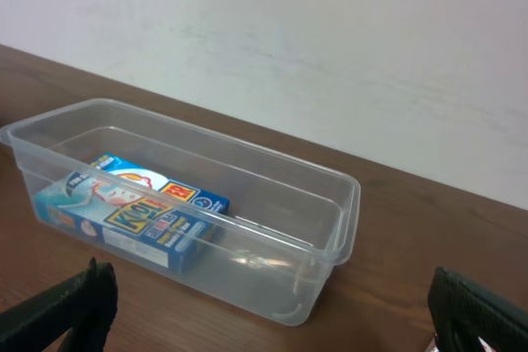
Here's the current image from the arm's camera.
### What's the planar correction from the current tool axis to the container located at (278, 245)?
Right 0.4cm, then down 6.9cm

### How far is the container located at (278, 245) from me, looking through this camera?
22.7cm

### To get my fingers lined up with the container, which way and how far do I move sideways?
Right 0.4cm

